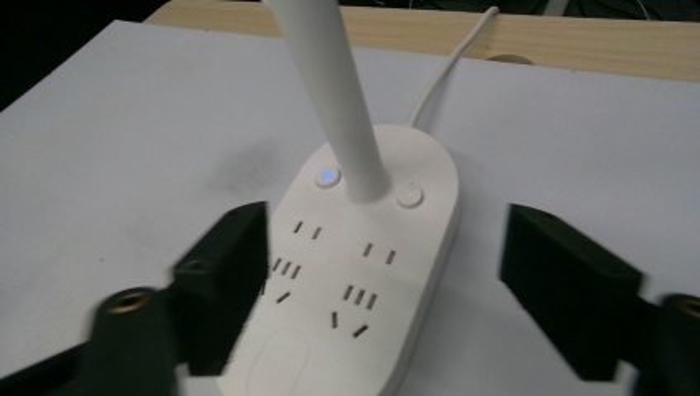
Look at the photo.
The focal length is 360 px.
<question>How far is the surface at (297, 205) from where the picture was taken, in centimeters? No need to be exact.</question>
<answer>21 cm.</answer>
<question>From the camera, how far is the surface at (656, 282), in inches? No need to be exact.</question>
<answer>7 in.</answer>
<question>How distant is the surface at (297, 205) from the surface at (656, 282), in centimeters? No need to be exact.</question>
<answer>18 cm.</answer>
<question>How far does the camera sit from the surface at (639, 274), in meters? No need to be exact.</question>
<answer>0.07 m.</answer>
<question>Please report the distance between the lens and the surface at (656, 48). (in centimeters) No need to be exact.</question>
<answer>26 cm.</answer>
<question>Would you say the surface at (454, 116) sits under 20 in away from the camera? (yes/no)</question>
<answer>Yes.</answer>
